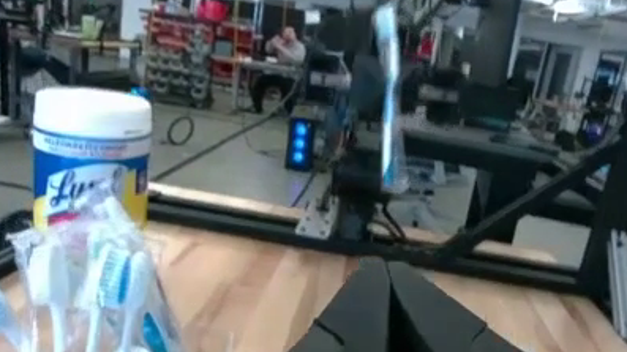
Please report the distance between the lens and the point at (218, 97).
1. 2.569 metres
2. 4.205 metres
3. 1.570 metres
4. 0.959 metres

2.

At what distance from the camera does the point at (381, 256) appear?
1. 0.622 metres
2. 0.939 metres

1.

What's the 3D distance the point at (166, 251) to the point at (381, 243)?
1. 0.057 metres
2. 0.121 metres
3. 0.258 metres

3.

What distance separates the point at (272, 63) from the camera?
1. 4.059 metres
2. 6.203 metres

1.

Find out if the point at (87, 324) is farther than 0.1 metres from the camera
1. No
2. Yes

2.

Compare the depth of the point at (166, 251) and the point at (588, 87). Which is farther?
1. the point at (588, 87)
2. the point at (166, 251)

1.

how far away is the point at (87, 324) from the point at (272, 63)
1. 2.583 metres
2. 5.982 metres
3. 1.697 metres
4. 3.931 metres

4.

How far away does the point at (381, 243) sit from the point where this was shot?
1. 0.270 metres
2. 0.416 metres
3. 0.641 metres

3.

